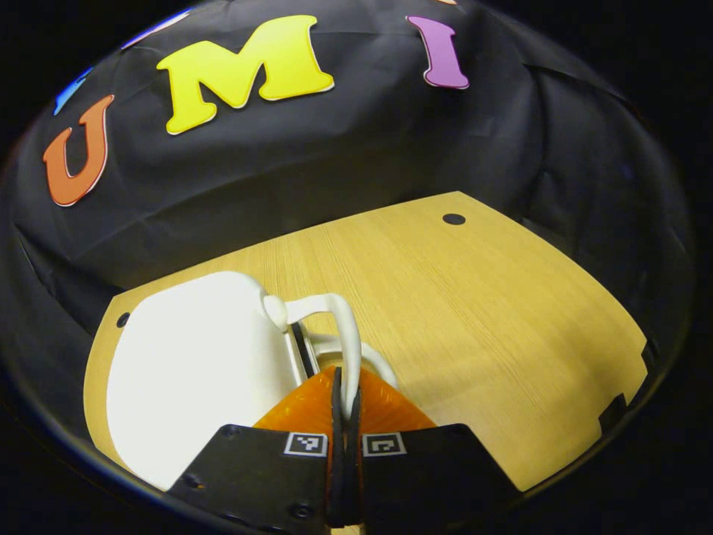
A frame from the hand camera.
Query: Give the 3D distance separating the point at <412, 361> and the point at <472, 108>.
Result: 64.5 centimeters.
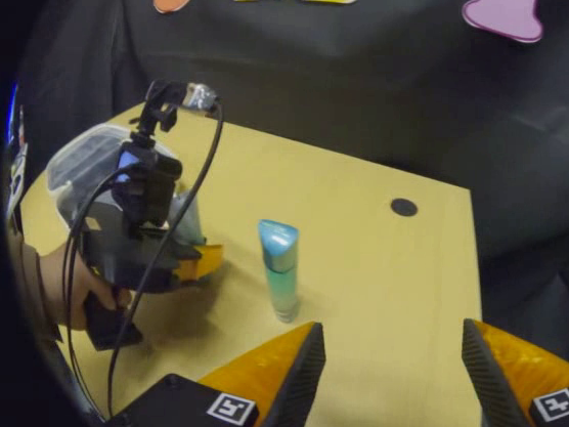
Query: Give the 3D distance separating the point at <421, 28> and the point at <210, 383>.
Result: 66.8 centimeters.
